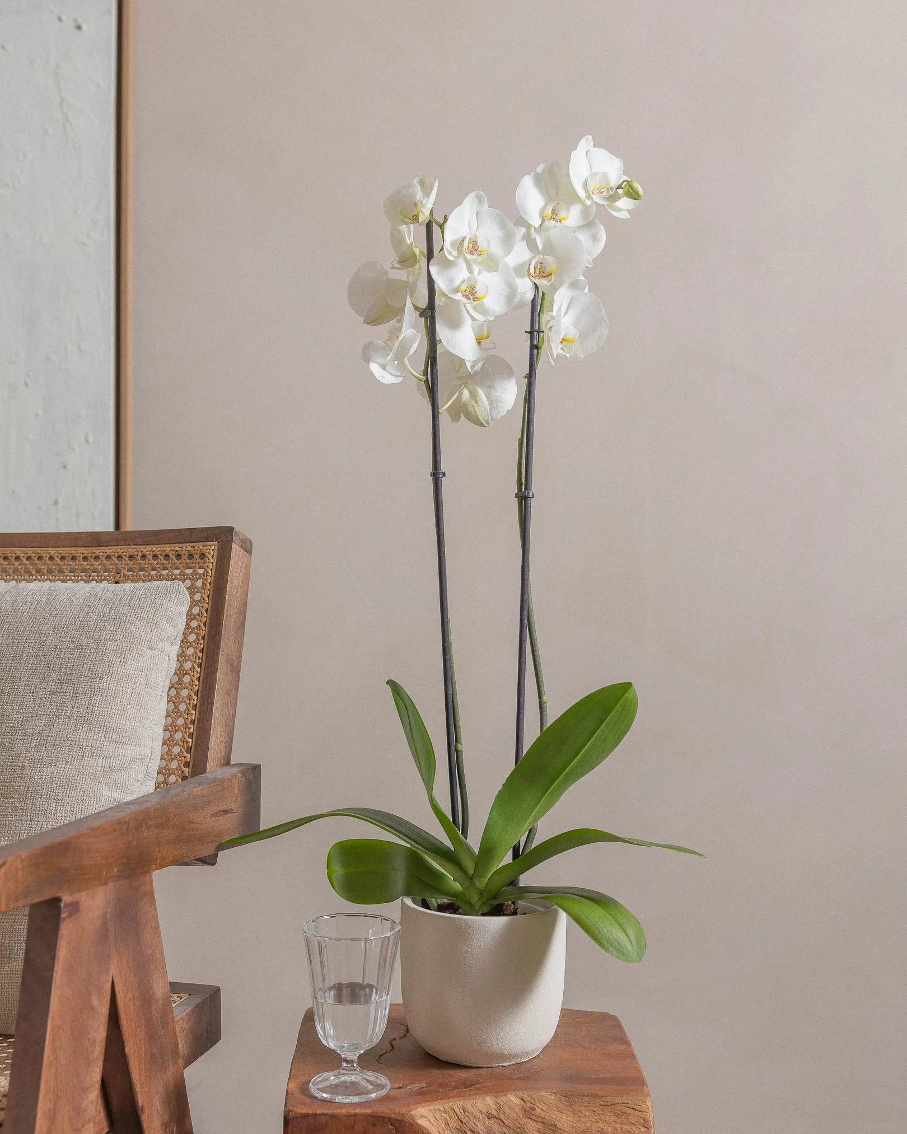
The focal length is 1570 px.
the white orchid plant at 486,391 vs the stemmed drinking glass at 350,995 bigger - The white orchid plant.
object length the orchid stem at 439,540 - 0.5 meters.
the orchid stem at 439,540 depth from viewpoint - 1.3 meters.
